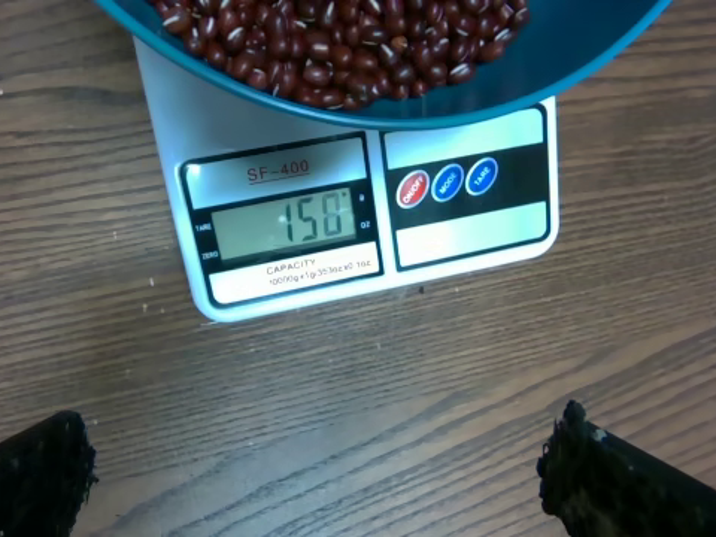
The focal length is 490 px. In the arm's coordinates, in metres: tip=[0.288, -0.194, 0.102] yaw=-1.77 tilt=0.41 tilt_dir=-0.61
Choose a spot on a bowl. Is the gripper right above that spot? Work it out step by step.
Bowl: pixel (566, 67)
Going straight down, the gripper lands at: (282, 327)
Gap right in the image ≈ 0.058 m
Gap up in the image ≈ 0.080 m
Image right, in the arm's axes = (cos(yaw), sin(yaw)) = (cos(-1.77), sin(-1.77)) = (-0.198, -0.980)
Image up, in the arm's axes = (-sin(yaw), cos(yaw)) = (0.980, -0.198)
Move = gap right * image right + gap up * image up = 0.058 * (-0.198, -0.980) + 0.080 * (0.980, -0.198) = (0.067, -0.073) m
Target = tip + move = (0.288, -0.194) + (0.067, -0.073) = (0.355, -0.267) m
Distance to move = sqrt(0.067^2 + (-0.073)^2) = 0.099 m
Lined up (within 0.02 m)? 0.099 >= 0.02, so no
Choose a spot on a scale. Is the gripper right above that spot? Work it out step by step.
Scale: pixel (476, 224)
Going straight down, the gripper lands at: (282, 327)
Gap right in the image ≈ 0.077 m
Gap up in the image ≈ 0.044 m
Image right, in the arm's axes = (cos(yaw), sin(yaw)) = (cos(-1.77), sin(-1.77)) = (-0.198, -0.980)
Image up, in the arm's axes = (-sin(yaw), cos(yaw)) = (0.980, -0.198)
Move = gap right * image right + gap up * image up = 0.077 * (-0.198, -0.980) + 0.044 * (0.980, -0.198) = (0.028, -0.084) m
Target = tip + move = (0.288, -0.194) + (0.028, -0.084) = (0.316, -0.278) m
Distance to move = sqrt(0.028^2 + (-0.084)^2) = 0.089 m
Lined up (within 0.02 m)? 0.089 >= 0.02, so no
